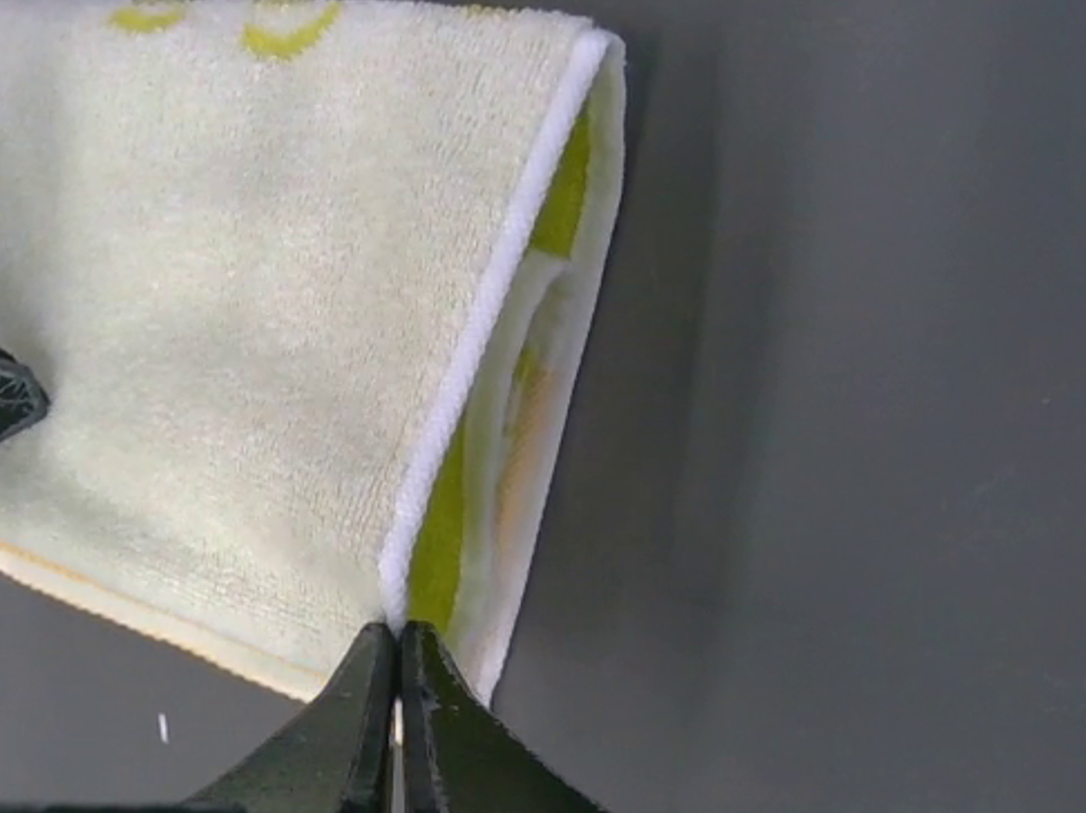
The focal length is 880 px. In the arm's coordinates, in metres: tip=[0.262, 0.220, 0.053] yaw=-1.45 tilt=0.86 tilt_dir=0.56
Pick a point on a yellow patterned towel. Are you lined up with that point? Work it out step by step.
Yellow patterned towel: pixel (284, 242)
Going straight down, the gripper lands at: (461, 613)
Offset right in the picture ~ -0.034 m
Offset up in the picture ~ 0.072 m
Picture right, in the arm's axes = (cos(yaw), sin(yaw)) = (cos(-1.45), sin(-1.45)) = (0.121, -0.993)
Picture up, in the arm's axes = (-sin(yaw), cos(yaw)) = (0.993, 0.121)
Move = offset right * picture right + offset up * picture up = -0.034 * (0.121, -0.993) + 0.072 * (0.993, 0.121) = (0.067, 0.042) m
New position = tip + move = (0.262, 0.220) + (0.067, 0.042) = (0.329, 0.262) m
Length of the move = sqrt(0.067**2 + 0.042**2) = 0.079 m
Lined up (within 0.02 m)? 0.079 >= 0.02, so no
